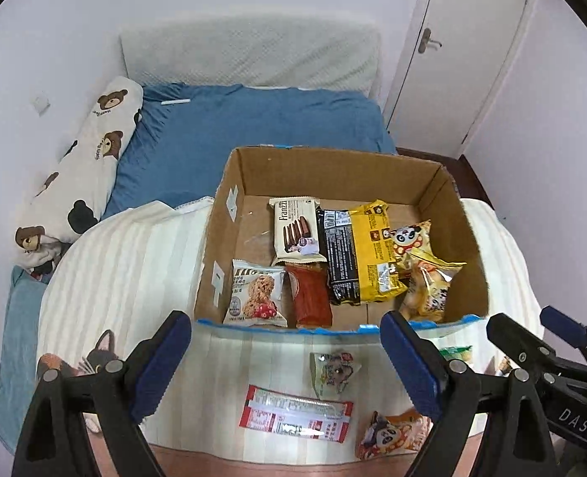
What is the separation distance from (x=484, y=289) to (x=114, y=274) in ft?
1.622

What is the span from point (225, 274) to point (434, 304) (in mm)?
257

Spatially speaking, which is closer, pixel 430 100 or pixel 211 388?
pixel 211 388

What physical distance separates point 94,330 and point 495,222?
76.3 cm

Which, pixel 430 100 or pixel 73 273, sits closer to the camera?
pixel 73 273

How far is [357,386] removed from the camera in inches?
10.74

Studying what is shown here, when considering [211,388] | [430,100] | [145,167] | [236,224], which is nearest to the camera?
[211,388]

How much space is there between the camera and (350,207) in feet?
1.330

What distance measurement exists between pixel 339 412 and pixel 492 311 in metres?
0.318

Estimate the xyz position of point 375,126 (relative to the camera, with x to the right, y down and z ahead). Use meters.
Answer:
(0.412, -0.555, 1.153)

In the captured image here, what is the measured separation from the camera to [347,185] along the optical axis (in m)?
0.383

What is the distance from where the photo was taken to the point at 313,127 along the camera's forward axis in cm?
112.0

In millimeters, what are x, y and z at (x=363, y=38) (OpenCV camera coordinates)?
(379, -1030, 1003)

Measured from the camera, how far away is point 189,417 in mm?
236

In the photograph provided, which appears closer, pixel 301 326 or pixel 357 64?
pixel 301 326

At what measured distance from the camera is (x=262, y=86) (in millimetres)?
1266

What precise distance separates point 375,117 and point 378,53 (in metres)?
0.386

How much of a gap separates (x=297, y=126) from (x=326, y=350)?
1.042 meters

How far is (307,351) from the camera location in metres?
0.294

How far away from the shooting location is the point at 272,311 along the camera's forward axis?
0.288 metres

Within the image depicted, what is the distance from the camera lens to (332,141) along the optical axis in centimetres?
107.9

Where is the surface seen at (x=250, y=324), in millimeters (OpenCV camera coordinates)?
(-48, 98, 281)

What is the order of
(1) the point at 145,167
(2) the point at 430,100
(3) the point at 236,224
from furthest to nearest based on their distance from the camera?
(2) the point at 430,100 > (1) the point at 145,167 > (3) the point at 236,224
